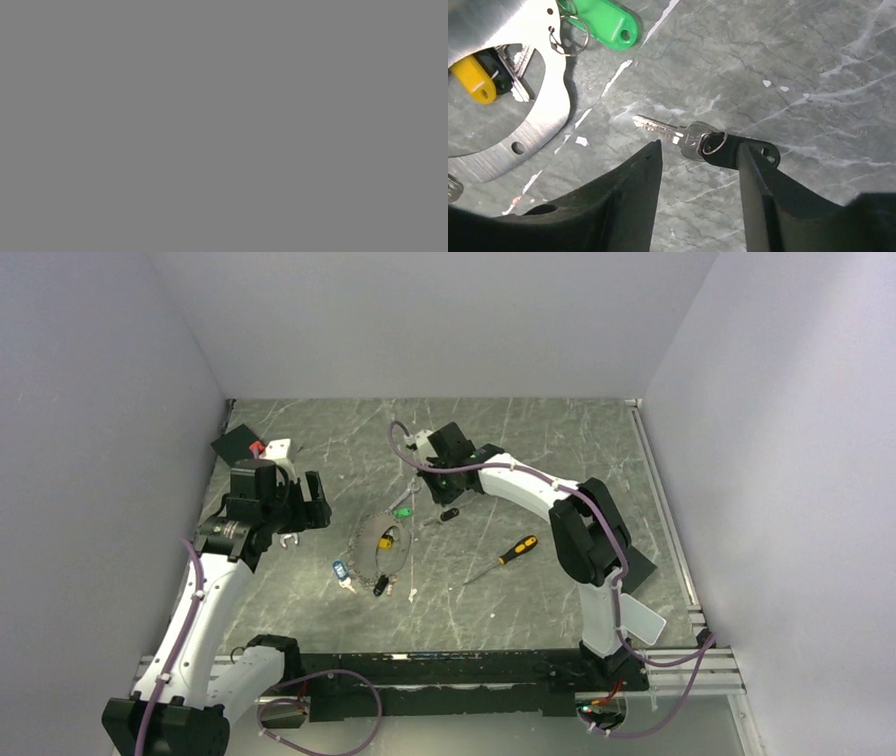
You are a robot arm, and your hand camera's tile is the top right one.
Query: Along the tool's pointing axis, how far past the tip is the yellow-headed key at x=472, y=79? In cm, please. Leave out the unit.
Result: 5.9
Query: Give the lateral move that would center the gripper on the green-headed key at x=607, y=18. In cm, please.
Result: left 5.4
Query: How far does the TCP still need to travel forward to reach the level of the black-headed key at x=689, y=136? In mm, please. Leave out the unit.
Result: 37
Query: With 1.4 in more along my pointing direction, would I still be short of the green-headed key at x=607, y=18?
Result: yep
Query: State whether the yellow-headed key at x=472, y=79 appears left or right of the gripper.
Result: left
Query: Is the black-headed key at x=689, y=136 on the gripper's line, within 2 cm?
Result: nope
